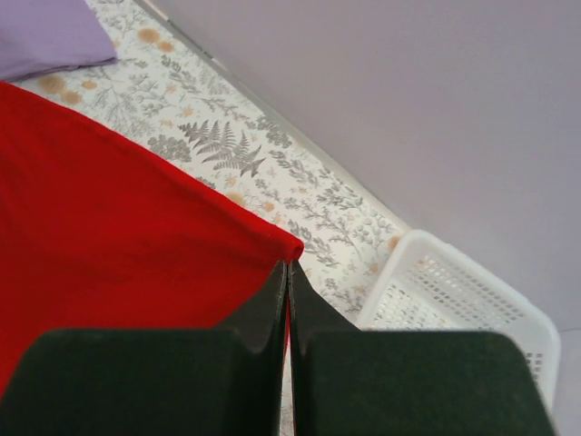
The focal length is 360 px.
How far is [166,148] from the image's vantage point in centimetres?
58.4

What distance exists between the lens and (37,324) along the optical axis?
155mm

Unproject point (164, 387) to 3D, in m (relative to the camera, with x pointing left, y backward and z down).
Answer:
(0.011, -0.031, 0.014)

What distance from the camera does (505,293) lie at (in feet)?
1.646

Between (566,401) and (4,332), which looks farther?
(566,401)

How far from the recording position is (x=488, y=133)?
463 millimetres

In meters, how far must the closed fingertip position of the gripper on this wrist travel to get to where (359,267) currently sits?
0.449

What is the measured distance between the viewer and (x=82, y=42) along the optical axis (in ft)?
1.998

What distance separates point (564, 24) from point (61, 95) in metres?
0.683

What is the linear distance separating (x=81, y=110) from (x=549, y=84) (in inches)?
25.68

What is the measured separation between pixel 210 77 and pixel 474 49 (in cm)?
45.4

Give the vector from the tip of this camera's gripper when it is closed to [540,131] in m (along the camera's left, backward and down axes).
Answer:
(-0.300, -0.273, -0.128)

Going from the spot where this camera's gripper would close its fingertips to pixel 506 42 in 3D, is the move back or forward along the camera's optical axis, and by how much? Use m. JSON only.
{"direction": "forward", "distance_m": 0.238}

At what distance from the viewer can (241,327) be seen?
0.080 m

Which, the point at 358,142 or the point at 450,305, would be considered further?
the point at 358,142

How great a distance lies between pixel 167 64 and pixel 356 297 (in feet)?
1.758

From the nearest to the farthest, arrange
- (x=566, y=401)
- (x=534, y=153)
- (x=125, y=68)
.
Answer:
1. (x=534, y=153)
2. (x=566, y=401)
3. (x=125, y=68)

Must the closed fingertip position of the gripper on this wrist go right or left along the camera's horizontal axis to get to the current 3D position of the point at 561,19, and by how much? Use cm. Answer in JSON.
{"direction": "right", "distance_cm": 26.7}

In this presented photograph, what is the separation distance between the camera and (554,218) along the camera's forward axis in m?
0.478

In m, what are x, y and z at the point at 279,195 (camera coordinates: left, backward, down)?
(0.020, -0.599, -0.044)

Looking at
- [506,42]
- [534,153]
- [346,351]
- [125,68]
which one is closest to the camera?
[346,351]

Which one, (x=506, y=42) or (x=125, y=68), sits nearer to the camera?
(x=506, y=42)

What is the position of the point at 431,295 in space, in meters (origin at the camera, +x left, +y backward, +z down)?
(-0.227, -0.572, 0.118)

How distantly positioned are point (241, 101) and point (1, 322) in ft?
1.899

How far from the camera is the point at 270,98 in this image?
2.233 feet

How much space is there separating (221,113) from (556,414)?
0.692m

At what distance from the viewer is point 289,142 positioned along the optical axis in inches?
25.68
